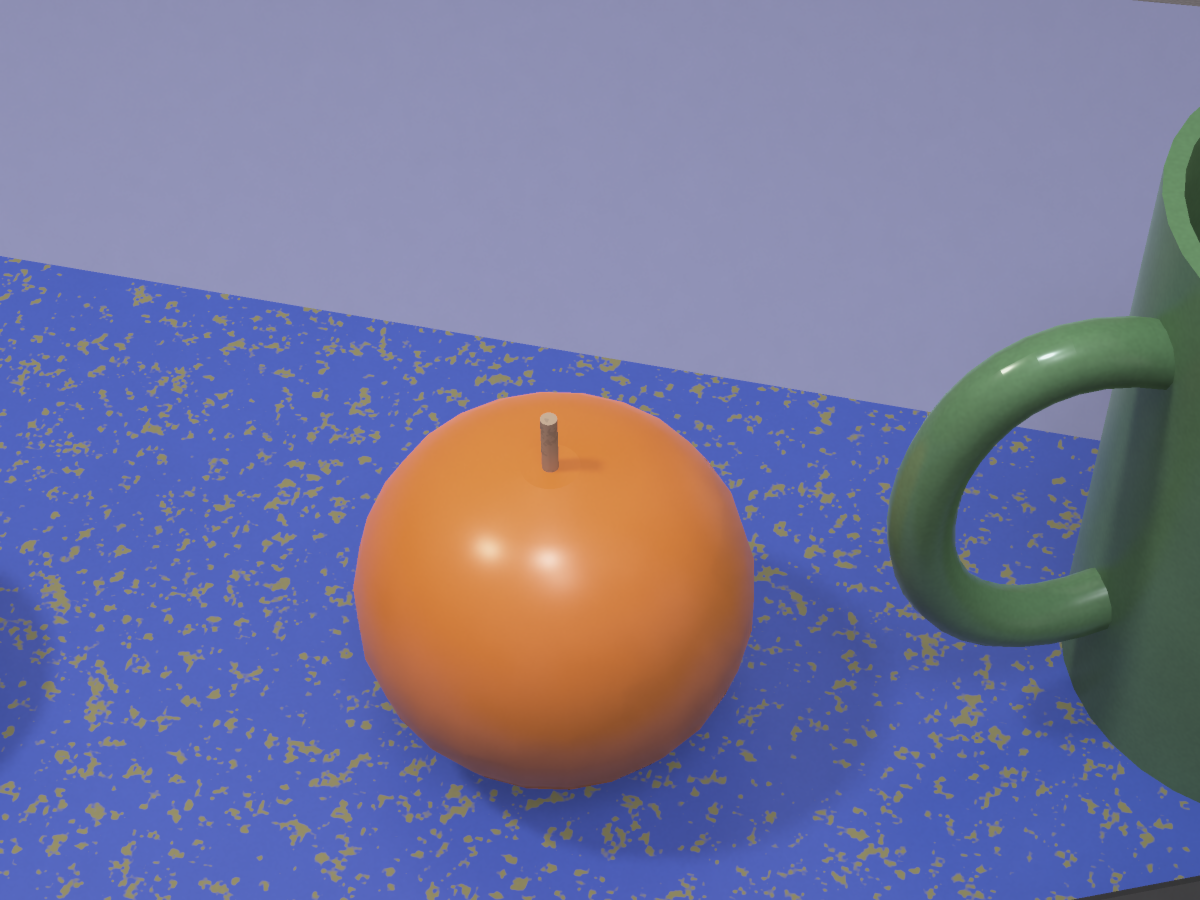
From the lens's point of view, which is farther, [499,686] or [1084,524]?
[1084,524]

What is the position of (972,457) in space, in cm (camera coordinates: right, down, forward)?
(5.2, 0.1, 31.2)

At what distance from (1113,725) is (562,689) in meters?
0.10

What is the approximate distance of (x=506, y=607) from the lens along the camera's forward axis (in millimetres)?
320

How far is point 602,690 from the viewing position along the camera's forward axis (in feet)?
1.06

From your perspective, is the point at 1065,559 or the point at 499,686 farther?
the point at 1065,559

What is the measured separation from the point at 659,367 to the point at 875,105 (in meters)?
0.09

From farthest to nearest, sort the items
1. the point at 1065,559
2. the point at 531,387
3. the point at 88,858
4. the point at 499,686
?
the point at 531,387 > the point at 1065,559 > the point at 88,858 > the point at 499,686

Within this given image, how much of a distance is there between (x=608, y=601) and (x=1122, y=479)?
0.08m

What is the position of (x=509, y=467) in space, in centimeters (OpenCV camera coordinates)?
(-1.3, 0.3, 32.9)

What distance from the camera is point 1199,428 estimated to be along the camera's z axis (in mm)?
308

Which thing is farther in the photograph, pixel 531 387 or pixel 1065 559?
pixel 531 387

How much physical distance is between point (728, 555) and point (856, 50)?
18.6 cm

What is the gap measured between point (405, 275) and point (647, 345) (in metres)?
0.05

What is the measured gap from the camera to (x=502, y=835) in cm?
35.3

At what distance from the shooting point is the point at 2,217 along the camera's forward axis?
1.483 feet

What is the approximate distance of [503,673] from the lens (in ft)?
1.05

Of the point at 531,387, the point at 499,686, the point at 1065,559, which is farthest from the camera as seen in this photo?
the point at 531,387

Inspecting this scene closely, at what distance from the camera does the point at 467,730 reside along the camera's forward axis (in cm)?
32.9

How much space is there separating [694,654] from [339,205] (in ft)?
0.53

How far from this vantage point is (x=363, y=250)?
0.44 metres

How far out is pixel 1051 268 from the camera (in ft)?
1.44

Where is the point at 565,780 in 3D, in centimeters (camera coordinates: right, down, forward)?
(-0.5, 5.0, 33.6)
